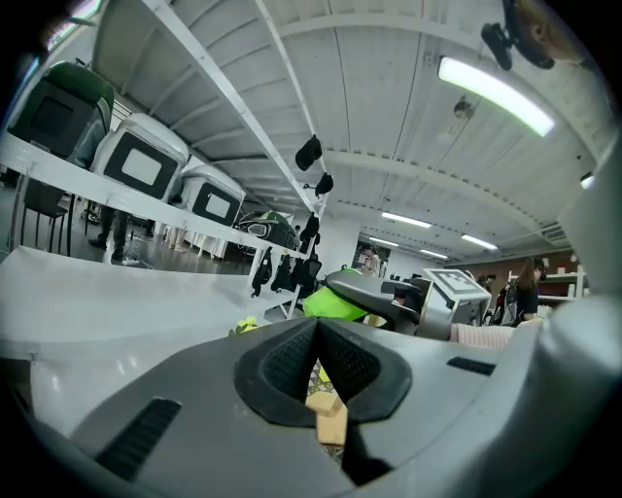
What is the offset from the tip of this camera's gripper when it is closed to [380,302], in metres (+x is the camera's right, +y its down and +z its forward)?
(0.056, 0.001, 0.020)

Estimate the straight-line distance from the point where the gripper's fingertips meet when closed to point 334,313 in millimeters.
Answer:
44

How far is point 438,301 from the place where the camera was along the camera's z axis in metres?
0.106

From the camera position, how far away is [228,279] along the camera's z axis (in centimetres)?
113.5

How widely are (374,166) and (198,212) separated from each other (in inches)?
99.16

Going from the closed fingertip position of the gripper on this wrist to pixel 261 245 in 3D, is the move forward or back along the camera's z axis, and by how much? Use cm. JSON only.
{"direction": "forward", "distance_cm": 62.0}

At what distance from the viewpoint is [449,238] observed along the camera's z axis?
376.6 centimetres

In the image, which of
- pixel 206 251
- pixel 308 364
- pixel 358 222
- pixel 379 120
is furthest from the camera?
pixel 358 222

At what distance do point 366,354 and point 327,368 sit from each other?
5.0 cm

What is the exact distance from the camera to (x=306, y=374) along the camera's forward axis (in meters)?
0.085

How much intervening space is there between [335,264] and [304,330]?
455.0 cm

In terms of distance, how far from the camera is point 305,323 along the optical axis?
0.096 meters

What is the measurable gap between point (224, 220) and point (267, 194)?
682mm

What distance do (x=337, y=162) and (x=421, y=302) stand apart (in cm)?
272.7

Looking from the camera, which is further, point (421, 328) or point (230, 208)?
point (230, 208)

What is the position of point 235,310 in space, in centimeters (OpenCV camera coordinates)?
(-40.7, 33.5, 67.5)

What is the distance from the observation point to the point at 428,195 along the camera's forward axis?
248.9cm

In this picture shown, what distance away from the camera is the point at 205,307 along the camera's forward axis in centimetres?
57.1

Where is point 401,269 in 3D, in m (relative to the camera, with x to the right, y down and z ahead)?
(3.017, 0.807, 4.566)

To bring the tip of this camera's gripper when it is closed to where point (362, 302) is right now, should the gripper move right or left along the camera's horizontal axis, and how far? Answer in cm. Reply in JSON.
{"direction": "right", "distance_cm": 4.1}

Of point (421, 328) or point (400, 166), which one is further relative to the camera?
point (400, 166)

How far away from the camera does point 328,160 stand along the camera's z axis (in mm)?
2363

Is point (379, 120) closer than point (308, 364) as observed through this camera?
No

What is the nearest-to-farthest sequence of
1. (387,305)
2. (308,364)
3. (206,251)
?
(308,364), (387,305), (206,251)

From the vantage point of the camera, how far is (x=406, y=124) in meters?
1.330

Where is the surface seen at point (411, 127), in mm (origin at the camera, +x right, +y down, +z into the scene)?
(1243, -1511, 1352)

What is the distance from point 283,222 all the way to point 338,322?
44.36 inches
